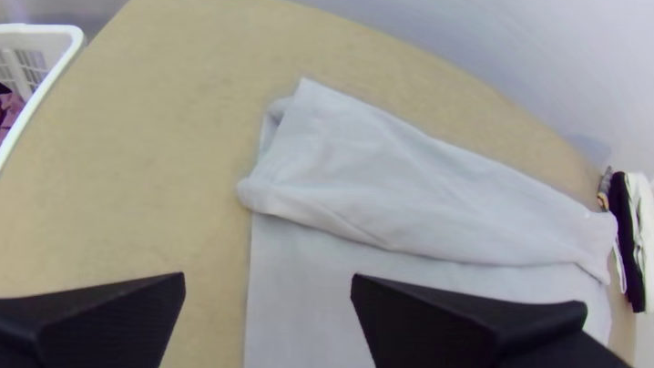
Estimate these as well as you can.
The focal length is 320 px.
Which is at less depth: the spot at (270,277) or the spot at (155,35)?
The spot at (270,277)
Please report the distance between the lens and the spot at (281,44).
344 millimeters
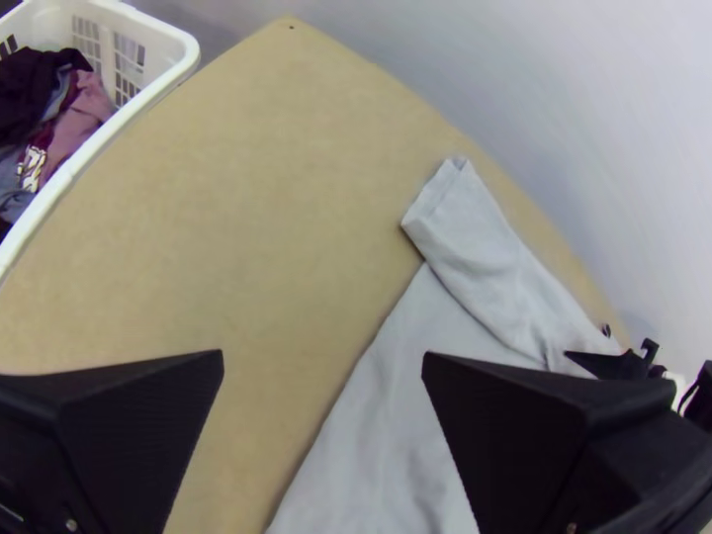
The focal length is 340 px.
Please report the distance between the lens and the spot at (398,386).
296 millimeters
